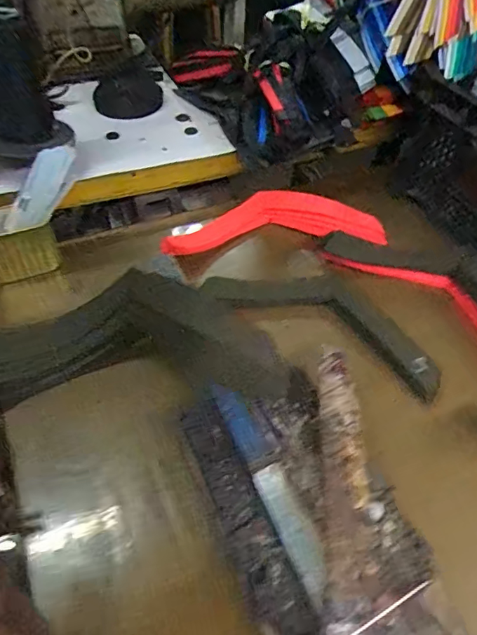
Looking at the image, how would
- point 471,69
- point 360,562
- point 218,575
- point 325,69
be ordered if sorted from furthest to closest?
point 325,69
point 471,69
point 218,575
point 360,562

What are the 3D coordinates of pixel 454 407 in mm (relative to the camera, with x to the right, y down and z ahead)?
(242, 101, 555)

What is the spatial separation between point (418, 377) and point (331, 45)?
1.775 ft

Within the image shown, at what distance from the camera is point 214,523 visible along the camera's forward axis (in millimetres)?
456

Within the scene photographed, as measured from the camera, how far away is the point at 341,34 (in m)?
0.76

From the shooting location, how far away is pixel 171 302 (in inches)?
22.22

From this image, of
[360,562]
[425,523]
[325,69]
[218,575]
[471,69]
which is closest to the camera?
[360,562]

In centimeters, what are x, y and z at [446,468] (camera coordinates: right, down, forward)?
(21.8, 15.8, 51.7)

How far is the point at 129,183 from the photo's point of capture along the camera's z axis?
2.553 feet

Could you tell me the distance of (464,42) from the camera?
65.3 cm

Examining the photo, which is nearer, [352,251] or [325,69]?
[352,251]

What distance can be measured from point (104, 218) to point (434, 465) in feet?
2.04

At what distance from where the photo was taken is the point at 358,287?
2.211 feet

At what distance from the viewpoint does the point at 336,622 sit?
1.150 ft

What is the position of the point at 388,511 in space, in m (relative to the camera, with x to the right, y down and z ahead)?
(0.132, 0.171, 0.435)

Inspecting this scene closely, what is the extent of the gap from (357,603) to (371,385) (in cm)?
26.8

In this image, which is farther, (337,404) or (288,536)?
(337,404)

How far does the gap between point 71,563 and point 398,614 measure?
11.26 inches

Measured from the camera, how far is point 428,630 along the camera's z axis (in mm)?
388

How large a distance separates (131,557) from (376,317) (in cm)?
39.9

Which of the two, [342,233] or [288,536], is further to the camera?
[342,233]

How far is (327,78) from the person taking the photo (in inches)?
31.55

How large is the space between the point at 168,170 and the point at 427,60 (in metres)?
0.41
